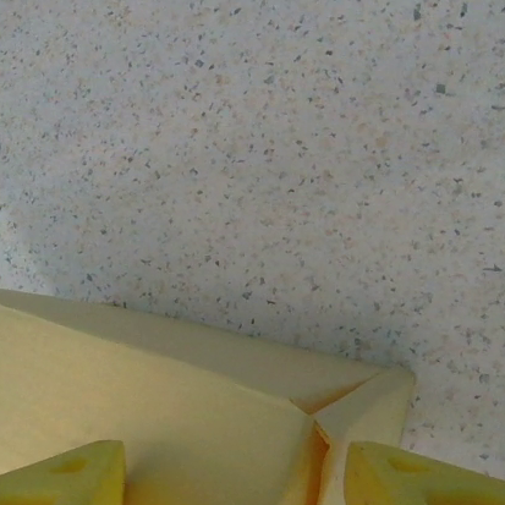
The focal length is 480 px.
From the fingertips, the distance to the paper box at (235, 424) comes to 0.008 meters.
